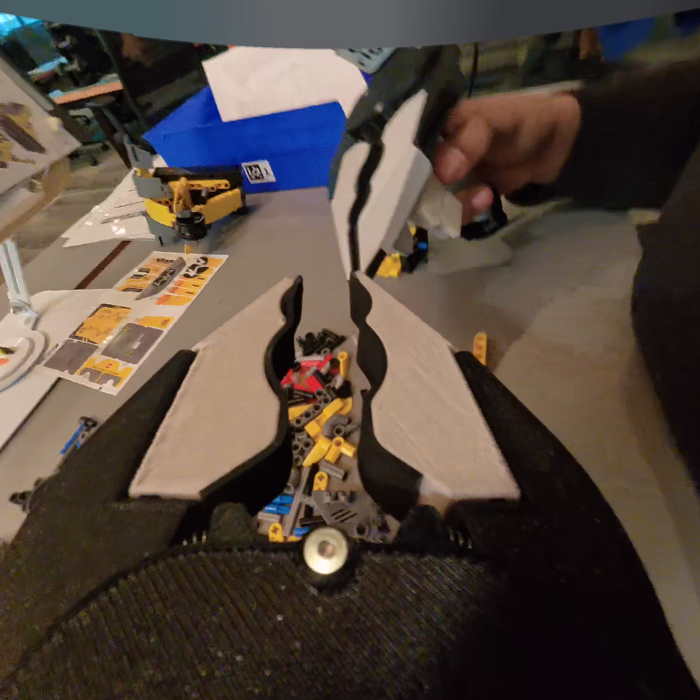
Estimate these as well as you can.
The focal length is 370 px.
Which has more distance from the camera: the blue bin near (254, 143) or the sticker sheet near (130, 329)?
the blue bin
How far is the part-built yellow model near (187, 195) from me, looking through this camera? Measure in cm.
approx. 39.3 centimeters
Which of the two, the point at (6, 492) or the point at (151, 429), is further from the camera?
the point at (6, 492)
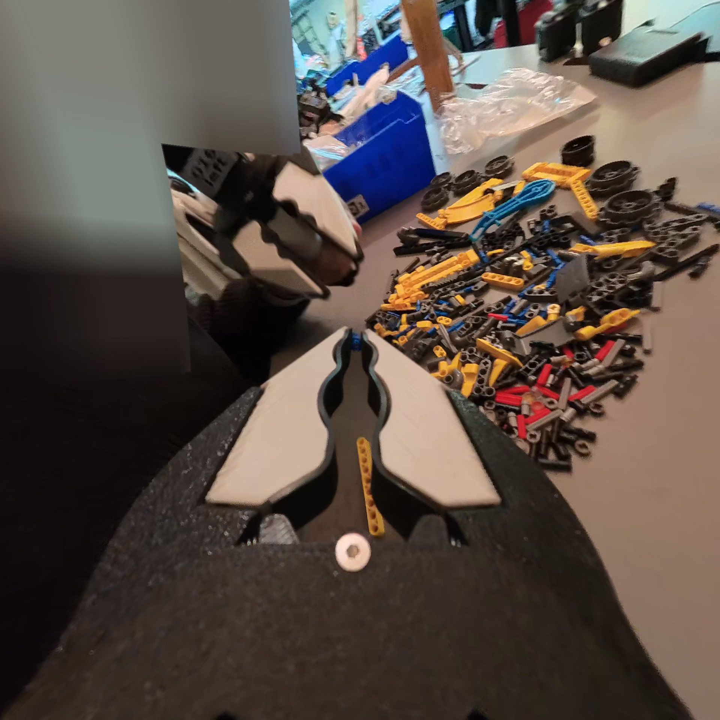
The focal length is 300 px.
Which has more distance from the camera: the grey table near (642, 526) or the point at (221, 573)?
the grey table near (642, 526)
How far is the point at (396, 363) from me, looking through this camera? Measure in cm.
approx. 10.8 centimeters
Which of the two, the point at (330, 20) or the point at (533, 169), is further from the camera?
the point at (330, 20)
